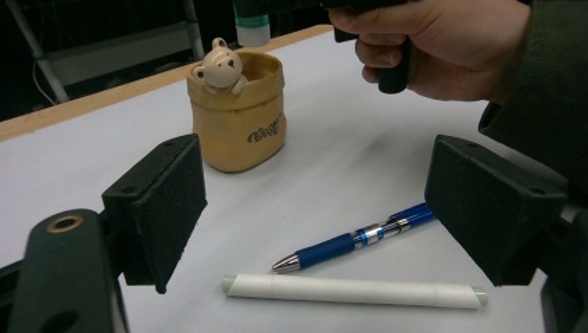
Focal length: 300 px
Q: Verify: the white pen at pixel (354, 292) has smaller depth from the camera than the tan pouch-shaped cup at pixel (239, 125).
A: yes
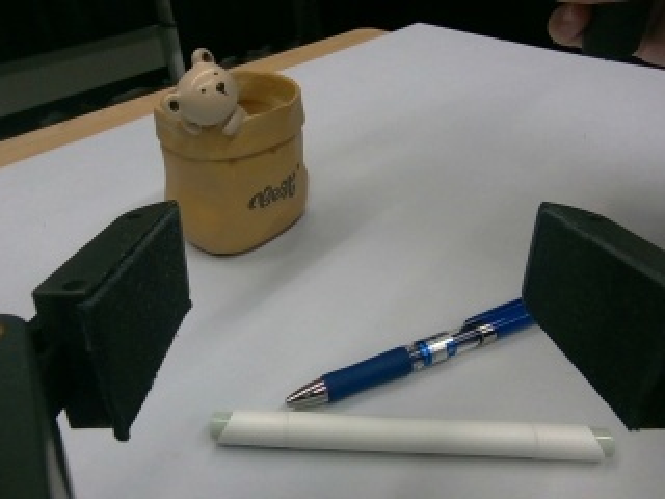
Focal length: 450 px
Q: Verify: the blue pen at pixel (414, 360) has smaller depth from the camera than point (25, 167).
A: yes
